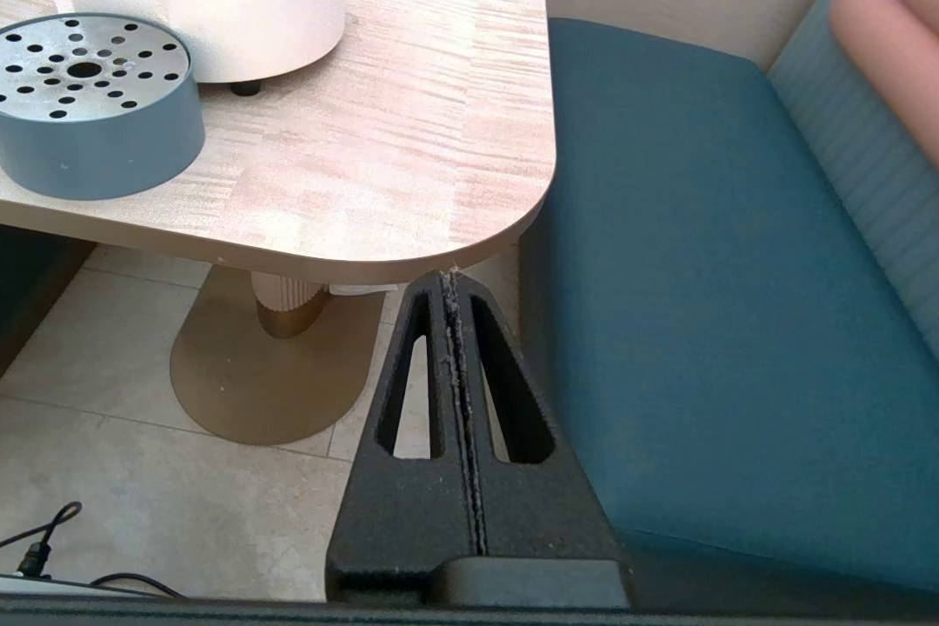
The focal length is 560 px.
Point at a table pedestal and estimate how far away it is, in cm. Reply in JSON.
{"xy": [265, 388], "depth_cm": 108.9}
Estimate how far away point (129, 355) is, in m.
1.109
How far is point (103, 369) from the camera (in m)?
1.085
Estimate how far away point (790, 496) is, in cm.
56.3
